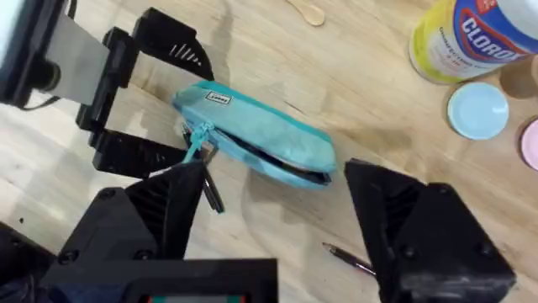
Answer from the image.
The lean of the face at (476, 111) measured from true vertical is 88°.
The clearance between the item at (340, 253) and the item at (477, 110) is 0.224 m.
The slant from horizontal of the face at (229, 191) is 0°.
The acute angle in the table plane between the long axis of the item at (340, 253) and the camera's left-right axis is 28°.
